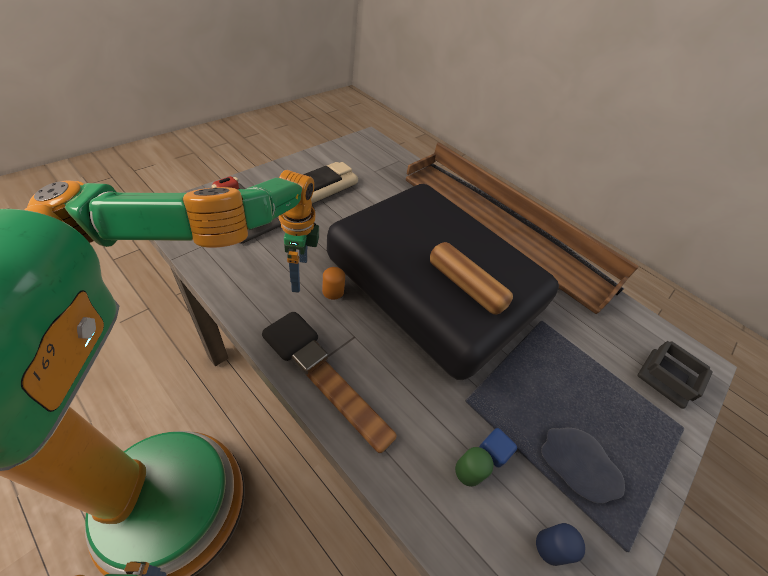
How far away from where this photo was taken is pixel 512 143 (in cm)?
260.0

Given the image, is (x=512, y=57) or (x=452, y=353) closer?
(x=452, y=353)

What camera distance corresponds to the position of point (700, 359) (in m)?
0.956

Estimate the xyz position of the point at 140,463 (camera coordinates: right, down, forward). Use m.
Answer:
(-0.695, 0.501, 1.097)

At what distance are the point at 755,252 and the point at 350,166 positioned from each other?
2.118m

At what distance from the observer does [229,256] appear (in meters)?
0.957

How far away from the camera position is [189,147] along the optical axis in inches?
97.69

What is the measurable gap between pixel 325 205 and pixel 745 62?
77.13 inches

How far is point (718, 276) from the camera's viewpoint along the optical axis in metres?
2.114

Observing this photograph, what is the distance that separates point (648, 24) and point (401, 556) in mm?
2506

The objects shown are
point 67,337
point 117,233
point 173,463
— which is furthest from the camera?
point 173,463

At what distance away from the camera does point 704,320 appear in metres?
2.121

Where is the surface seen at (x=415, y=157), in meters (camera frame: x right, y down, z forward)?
(0.113, -0.466, 1.373)

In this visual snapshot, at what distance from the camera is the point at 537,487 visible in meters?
0.706

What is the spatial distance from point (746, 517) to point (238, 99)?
139.31 inches

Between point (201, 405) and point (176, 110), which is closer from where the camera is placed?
point (201, 405)

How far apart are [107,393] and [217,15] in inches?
88.11

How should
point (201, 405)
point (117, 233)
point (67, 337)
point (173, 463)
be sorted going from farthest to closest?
point (201, 405) > point (173, 463) > point (117, 233) > point (67, 337)

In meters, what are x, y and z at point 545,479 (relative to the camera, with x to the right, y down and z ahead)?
(0.301, 0.357, 0.717)

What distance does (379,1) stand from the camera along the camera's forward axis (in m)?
2.810

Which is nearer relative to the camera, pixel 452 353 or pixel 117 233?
pixel 117 233

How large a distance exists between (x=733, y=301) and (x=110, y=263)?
3.238m

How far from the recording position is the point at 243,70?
265.2 centimetres
